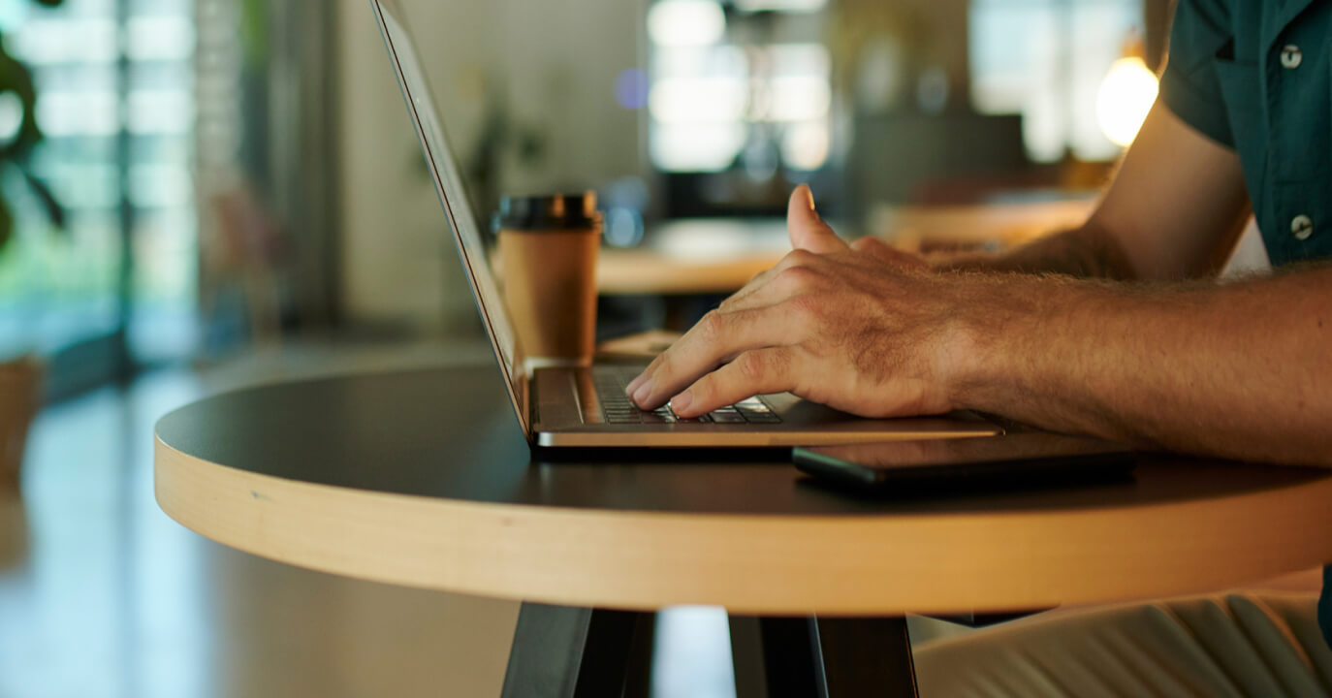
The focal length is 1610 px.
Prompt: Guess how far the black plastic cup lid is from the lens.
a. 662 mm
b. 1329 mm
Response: b. 1329 mm

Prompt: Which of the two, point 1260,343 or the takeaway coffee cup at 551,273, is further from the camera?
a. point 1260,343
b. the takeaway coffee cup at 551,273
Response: b. the takeaway coffee cup at 551,273

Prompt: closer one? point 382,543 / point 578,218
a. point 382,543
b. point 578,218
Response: a. point 382,543

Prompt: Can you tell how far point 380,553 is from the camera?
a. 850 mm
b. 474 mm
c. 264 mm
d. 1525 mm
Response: a. 850 mm

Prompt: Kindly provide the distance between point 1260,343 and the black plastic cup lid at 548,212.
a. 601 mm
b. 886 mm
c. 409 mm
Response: a. 601 mm

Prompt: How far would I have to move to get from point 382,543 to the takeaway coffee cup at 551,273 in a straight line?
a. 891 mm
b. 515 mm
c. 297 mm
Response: b. 515 mm

